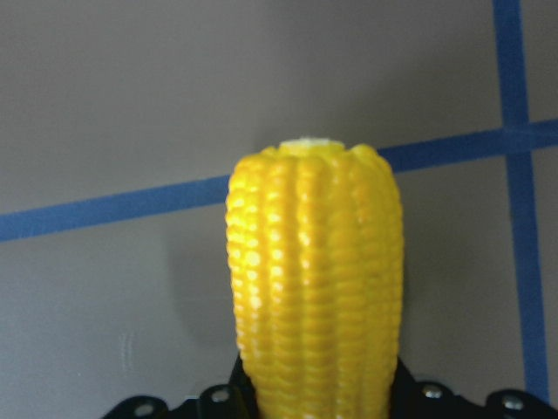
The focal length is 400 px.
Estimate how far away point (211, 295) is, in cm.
15.7
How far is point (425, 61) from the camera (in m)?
0.144
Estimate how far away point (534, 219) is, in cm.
15.5
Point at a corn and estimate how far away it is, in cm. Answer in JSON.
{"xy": [315, 224], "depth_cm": 9.7}
